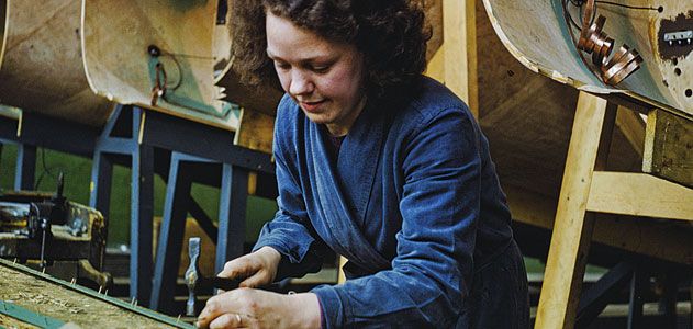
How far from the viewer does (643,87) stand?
279 cm

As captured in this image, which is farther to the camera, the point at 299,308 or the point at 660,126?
the point at 660,126

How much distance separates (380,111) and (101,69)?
2.59m

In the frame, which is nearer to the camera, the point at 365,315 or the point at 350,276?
the point at 365,315

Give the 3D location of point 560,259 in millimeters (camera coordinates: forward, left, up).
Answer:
(2900, -617, -274)

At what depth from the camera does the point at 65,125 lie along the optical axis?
5430 mm

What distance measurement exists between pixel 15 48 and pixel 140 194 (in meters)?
0.95

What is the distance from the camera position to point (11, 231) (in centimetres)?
336

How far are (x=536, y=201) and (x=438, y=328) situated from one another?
2.20 metres

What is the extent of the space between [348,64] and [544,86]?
1547mm

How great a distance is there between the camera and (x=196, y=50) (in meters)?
4.56

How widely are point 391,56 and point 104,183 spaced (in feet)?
11.7

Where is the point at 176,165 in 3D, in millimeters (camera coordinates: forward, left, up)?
(4465, 755, -2)

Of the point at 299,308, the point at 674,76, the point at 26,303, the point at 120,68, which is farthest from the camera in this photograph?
the point at 120,68

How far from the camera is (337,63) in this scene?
1765 millimetres

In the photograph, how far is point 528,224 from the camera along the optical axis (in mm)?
3883

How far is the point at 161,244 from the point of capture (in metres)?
4.48

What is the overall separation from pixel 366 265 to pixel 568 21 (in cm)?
99

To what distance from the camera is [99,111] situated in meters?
5.26

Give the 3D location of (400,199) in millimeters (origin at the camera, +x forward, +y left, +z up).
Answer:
(1885, -101, -65)

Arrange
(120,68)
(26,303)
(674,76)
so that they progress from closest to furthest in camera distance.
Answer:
(26,303), (674,76), (120,68)

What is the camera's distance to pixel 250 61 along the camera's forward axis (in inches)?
80.3

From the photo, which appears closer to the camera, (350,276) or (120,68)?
(350,276)
